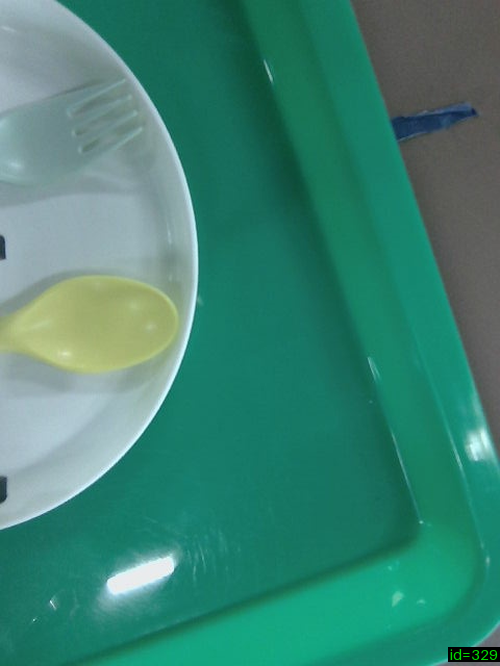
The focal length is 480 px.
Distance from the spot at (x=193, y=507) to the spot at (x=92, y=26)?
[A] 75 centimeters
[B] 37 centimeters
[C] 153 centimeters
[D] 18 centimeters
[D] 18 centimeters

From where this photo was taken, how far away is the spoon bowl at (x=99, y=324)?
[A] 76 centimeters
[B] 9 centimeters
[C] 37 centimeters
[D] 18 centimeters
[D] 18 centimeters

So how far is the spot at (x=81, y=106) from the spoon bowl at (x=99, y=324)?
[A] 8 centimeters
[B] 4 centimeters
[A] 8 centimeters

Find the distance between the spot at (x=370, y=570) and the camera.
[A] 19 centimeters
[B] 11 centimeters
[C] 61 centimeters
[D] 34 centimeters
[A] 19 centimeters

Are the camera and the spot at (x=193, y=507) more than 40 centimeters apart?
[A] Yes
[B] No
[B] No

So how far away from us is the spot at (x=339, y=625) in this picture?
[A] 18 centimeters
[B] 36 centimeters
[A] 18 centimeters

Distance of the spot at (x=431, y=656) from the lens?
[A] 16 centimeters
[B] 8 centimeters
[A] 16 centimeters

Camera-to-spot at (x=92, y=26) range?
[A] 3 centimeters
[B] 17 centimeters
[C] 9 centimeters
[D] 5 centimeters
[B] 17 centimeters

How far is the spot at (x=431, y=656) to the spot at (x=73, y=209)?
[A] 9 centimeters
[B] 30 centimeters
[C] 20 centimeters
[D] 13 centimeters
[C] 20 centimeters

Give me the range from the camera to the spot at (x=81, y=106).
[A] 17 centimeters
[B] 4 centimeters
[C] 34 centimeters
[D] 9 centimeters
[A] 17 centimeters

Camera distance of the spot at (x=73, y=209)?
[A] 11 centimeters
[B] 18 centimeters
[B] 18 centimeters

